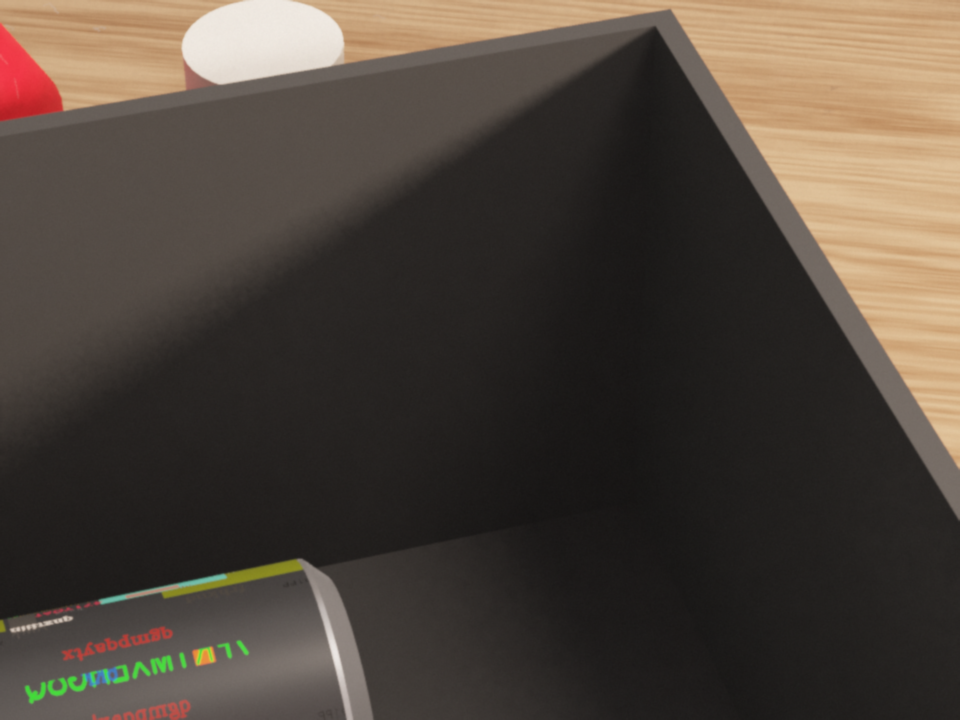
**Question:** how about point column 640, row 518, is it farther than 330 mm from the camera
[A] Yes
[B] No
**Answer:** A

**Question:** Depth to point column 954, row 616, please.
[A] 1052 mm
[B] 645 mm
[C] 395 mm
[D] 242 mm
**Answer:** C

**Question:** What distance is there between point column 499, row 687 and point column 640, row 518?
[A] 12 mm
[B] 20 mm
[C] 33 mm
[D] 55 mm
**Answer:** D

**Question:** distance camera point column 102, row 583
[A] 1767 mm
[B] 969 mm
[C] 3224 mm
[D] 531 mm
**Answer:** D

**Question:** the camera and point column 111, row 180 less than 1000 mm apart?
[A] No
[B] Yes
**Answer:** B

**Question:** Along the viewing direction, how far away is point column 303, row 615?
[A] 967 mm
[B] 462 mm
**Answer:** B

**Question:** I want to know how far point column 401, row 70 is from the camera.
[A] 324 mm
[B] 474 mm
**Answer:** B

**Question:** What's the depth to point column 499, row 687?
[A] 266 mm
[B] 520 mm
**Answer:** B

